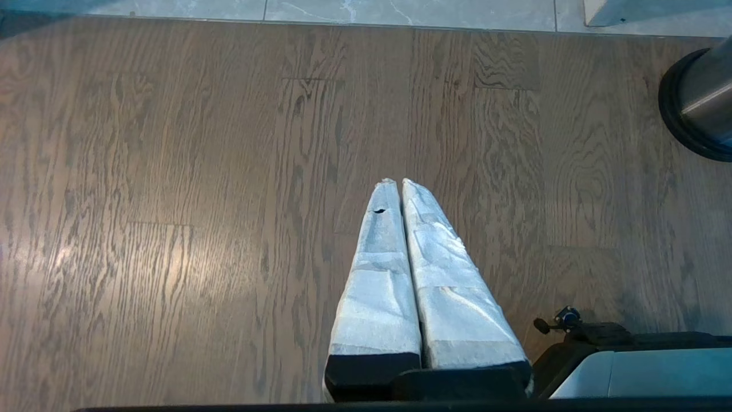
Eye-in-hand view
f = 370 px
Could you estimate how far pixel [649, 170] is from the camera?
71.0 centimetres.
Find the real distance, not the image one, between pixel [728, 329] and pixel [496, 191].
46.4 centimetres.
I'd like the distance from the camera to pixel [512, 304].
66.9 centimetres.
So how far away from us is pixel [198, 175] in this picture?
72.9 centimetres.
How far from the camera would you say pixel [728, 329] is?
65.0 centimetres.
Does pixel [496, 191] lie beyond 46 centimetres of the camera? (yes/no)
Yes.
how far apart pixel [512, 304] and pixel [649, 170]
38.1 centimetres.
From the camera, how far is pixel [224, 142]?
74.2 centimetres.
